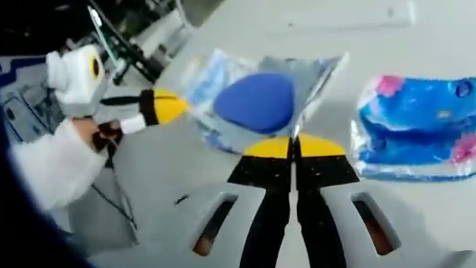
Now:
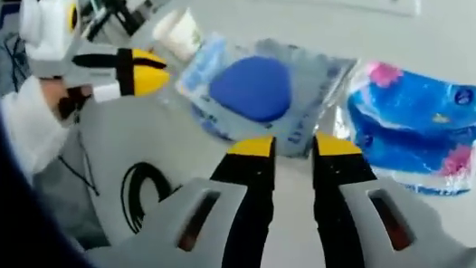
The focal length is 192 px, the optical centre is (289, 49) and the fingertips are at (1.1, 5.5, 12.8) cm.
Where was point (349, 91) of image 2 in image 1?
[359, 106]
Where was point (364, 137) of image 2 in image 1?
[379, 141]
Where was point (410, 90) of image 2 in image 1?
[413, 95]
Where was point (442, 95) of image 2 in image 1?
[443, 92]
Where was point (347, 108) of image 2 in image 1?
[359, 120]
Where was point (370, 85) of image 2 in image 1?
[377, 97]
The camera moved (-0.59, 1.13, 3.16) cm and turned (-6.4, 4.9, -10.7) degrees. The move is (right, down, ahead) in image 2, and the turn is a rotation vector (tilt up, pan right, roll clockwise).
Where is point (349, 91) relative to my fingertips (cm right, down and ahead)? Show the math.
In image 1: (359, 106)
Lens distortion: too large to triangulate
Estimated depth ≈ 14.2 cm
Right of the camera ≈ 4.7 cm
Down from the camera ≈ 3.3 cm
Offset = (right, down, depth) - fingertips = (4.7, 3.3, 14.2) - (1.1, 5.5, 12.8) = (3.6, -2.2, 1.4) cm
Between the fingers? no
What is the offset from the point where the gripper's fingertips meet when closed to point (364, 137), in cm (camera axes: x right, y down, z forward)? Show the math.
In image 1: (379, 141)
Lens distortion: too large to triangulate
Estimated depth ≈ 13.4 cm
Right of the camera ≈ 6.0 cm
Down from the camera ≈ 7.1 cm
Offset = (right, down, depth) - fingertips = (6.0, 7.1, 13.4) - (1.1, 5.5, 12.8) = (4.9, 1.6, 0.6) cm
Between the fingers? maybe
